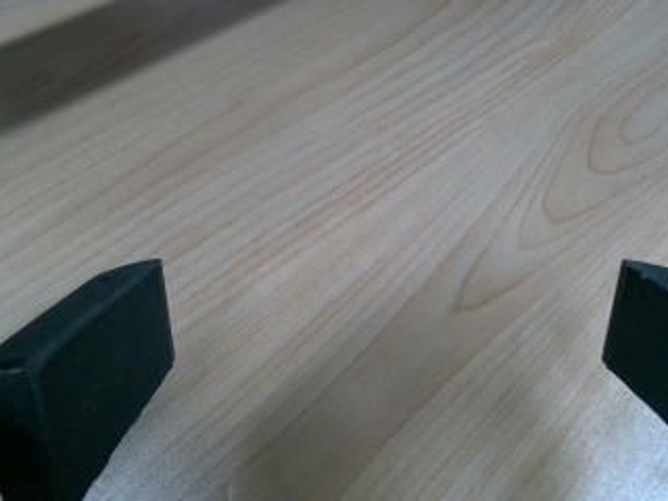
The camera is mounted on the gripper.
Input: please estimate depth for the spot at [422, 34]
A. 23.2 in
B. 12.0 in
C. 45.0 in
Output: B. 12.0 in
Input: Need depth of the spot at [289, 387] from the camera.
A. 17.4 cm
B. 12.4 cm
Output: A. 17.4 cm
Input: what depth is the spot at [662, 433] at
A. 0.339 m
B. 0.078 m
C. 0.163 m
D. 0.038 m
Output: C. 0.163 m
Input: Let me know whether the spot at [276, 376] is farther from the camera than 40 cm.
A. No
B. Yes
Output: A. No
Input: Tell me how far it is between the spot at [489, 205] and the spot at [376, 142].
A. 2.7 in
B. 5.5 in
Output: A. 2.7 in
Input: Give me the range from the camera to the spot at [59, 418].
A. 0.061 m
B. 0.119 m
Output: A. 0.061 m
